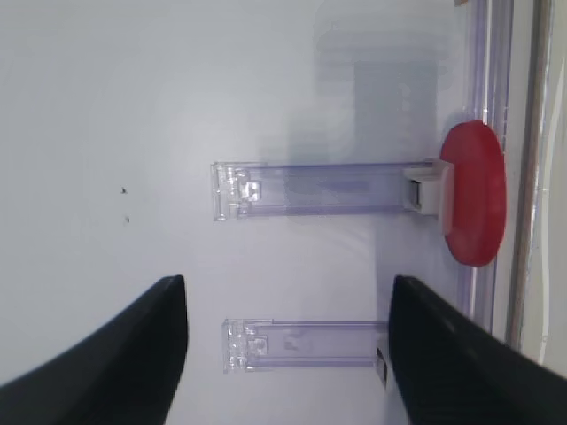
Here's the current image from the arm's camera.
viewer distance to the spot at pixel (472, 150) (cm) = 22.2
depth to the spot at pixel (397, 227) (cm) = 29.6
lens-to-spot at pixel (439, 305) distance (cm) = 9.9
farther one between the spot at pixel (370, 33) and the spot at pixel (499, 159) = spot at pixel (370, 33)
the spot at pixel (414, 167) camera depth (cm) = 28.7
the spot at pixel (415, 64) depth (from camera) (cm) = 27.3
